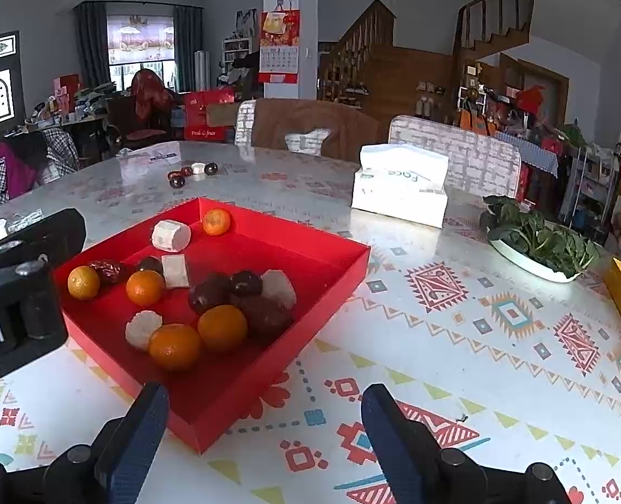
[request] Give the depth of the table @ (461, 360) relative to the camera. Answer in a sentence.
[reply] I'd say 9.7 in.
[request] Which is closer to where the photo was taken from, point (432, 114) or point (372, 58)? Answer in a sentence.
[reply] Point (432, 114) is the nearer one.
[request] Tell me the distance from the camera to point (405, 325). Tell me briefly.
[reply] Roughly 10.9 in from the viewpoint.
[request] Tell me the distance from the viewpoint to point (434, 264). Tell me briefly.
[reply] Estimated at 14.9 in.
